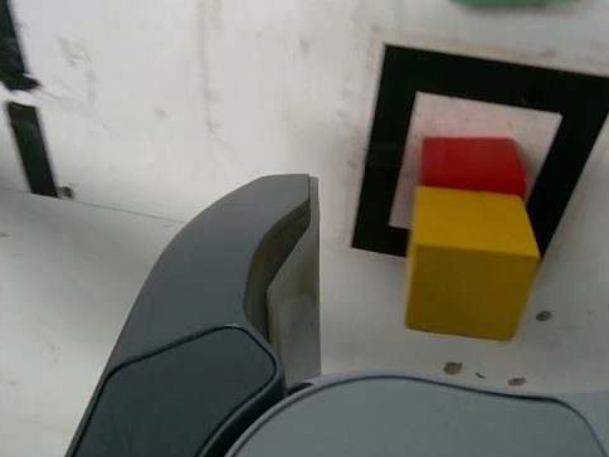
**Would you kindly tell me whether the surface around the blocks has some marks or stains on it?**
Yes, the white surface has some marks and stains on it.

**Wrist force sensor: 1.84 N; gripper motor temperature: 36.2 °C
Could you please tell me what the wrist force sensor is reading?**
1.84 N

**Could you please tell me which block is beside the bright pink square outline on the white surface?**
The square outline is black, not pink; yellow and red blocks are there.

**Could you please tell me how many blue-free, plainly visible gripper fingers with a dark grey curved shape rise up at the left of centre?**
One

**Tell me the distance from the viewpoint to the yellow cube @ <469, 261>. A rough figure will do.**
16 centimetres

